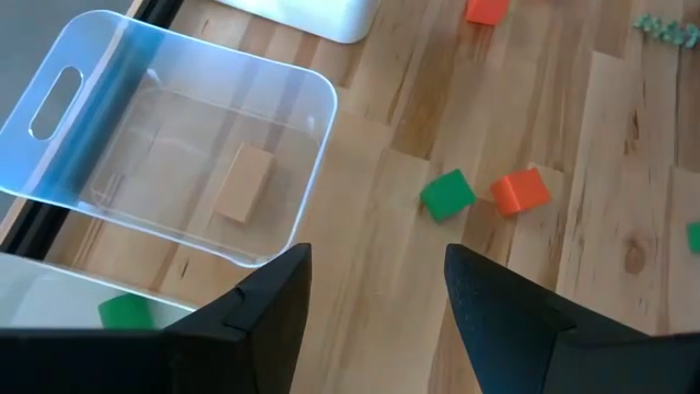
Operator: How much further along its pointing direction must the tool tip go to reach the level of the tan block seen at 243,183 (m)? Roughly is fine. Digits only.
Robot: 0.18
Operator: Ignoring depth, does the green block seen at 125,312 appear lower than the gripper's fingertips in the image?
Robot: yes
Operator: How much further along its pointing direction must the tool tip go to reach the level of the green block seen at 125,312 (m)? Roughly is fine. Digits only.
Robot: 0.11
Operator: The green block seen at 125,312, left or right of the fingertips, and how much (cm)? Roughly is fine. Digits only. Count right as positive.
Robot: -17
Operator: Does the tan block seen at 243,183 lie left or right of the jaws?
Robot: left
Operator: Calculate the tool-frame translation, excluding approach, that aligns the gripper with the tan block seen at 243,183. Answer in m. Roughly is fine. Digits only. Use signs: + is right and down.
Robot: -0.10, 0.03
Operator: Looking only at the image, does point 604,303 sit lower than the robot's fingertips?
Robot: yes
